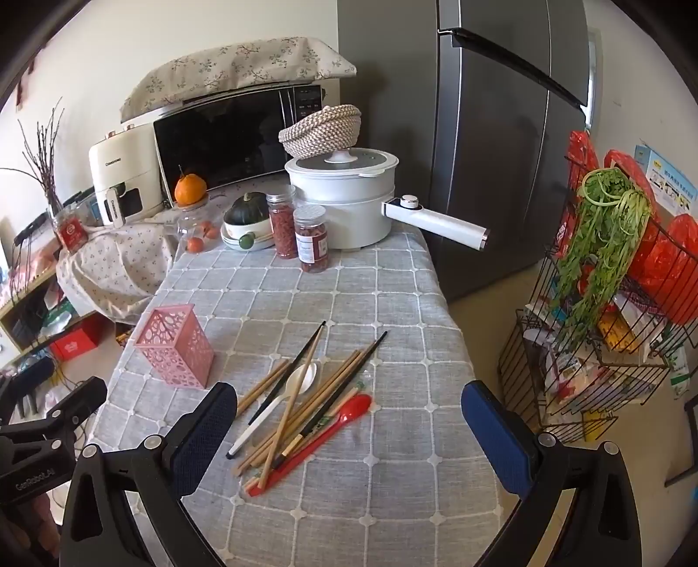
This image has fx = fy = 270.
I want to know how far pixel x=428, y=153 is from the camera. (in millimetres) About 548 millimetres from the camera.
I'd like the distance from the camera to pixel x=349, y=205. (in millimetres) About 468 millimetres.
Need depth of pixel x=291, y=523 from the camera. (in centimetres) Somewhere near 20.5 centimetres.
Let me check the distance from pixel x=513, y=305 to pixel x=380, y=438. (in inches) Approximately 32.4 inches.
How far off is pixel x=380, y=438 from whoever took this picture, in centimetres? I'd say 28.0 centimetres.
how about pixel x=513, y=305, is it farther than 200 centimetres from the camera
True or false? False.
